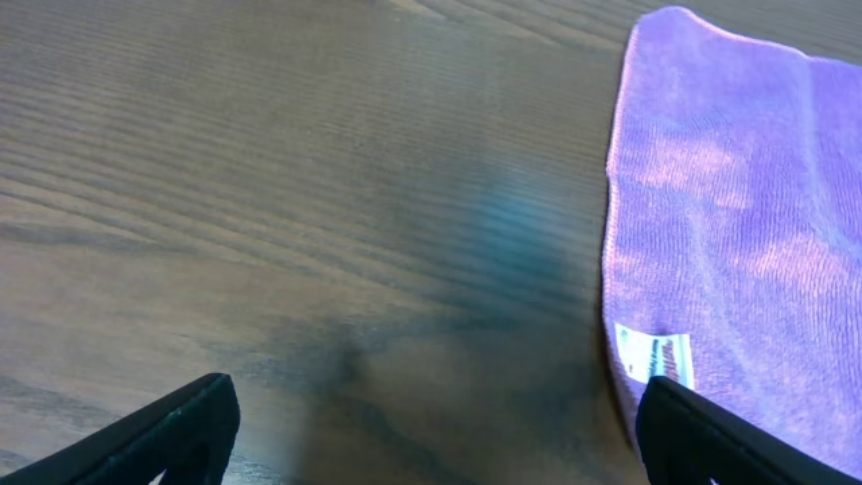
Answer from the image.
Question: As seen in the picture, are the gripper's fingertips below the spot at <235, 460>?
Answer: No.

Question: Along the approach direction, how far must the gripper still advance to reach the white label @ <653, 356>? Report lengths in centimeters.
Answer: About 7.7 centimeters.

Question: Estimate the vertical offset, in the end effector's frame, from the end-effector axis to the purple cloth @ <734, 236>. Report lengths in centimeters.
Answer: 2.2 centimeters down.

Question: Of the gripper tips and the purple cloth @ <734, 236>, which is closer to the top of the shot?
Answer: The purple cloth @ <734, 236>.

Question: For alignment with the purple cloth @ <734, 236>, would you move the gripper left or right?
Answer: Right.

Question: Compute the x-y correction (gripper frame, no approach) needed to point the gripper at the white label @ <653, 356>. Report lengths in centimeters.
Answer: 9.5 centimeters right, 5.4 centimeters down.

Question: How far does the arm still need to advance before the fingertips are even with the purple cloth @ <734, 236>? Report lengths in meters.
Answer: About 0.131 meters.

